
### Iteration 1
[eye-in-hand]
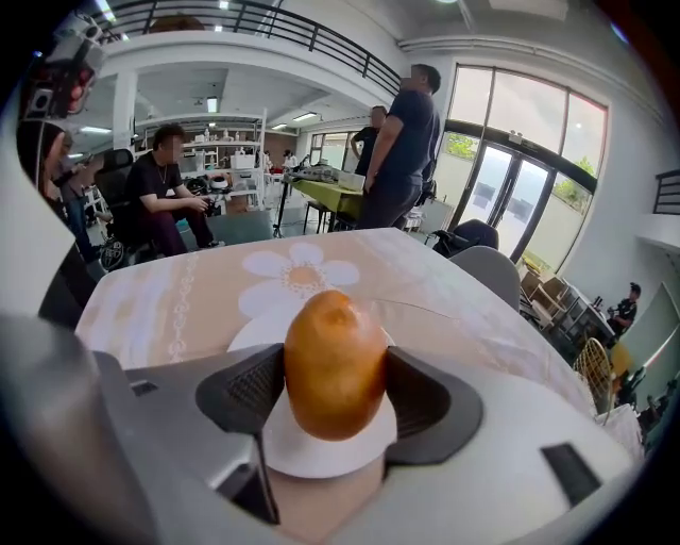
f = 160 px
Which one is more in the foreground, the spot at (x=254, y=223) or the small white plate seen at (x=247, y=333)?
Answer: The small white plate seen at (x=247, y=333).

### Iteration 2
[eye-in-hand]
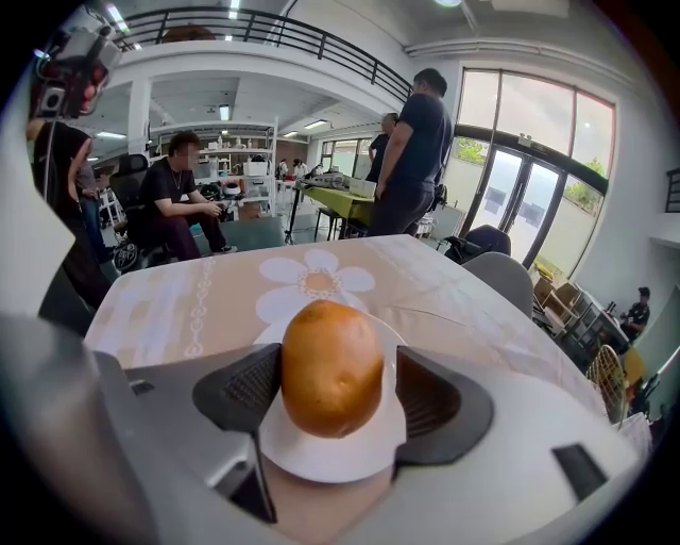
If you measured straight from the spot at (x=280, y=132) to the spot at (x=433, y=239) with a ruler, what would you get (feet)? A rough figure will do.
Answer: 20 ft.
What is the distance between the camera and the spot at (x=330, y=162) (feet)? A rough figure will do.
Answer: 17 ft.
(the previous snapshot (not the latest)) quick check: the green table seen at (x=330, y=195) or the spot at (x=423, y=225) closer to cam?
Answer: The green table seen at (x=330, y=195).
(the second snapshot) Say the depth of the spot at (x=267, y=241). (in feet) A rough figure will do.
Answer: 6 ft.
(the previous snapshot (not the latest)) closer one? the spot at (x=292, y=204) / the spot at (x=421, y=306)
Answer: The spot at (x=421, y=306).
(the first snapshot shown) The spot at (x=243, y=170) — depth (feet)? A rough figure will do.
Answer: 7 ft.
